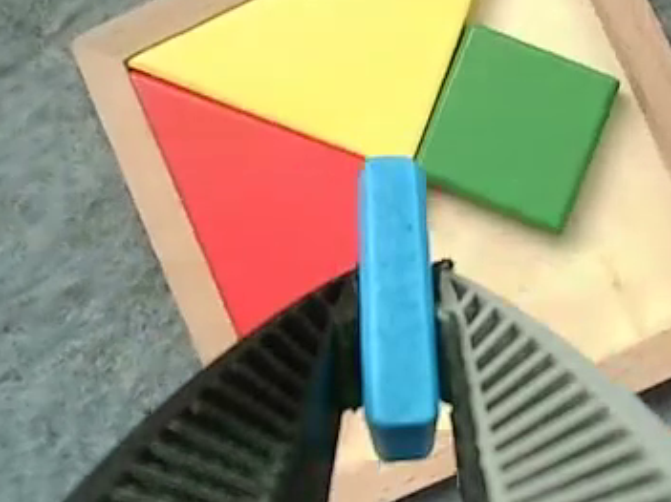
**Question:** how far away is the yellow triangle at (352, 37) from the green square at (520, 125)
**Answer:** Approx. 4.2 cm

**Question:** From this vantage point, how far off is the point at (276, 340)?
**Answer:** Approx. 11.3 cm

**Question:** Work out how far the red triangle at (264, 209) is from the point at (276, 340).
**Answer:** Approx. 8.2 cm

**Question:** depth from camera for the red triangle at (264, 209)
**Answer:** Approx. 19.2 cm

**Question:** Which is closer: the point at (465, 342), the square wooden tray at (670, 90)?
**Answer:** The point at (465, 342)

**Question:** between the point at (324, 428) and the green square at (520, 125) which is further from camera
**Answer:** The green square at (520, 125)

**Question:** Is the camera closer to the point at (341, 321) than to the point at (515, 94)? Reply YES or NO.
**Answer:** YES

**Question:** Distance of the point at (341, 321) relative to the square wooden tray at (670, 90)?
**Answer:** Approx. 10.2 cm

